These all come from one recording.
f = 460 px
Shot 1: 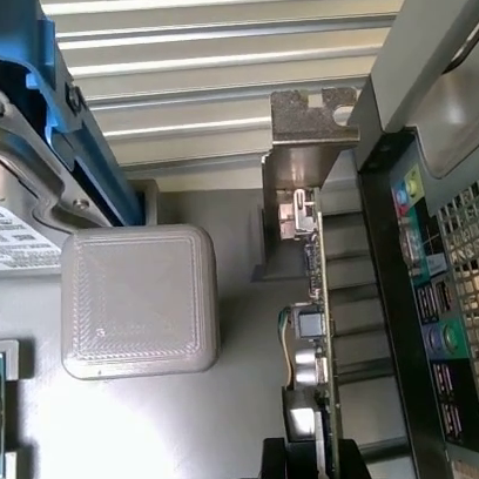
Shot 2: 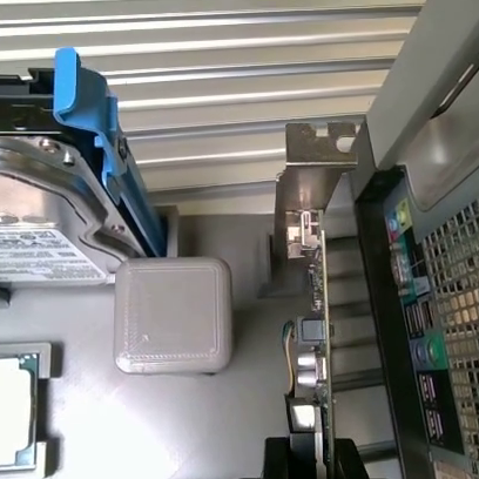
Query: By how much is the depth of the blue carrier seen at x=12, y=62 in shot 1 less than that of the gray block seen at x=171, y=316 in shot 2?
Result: 1.1 inches
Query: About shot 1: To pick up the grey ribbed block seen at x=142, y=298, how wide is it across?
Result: 1.1 inches
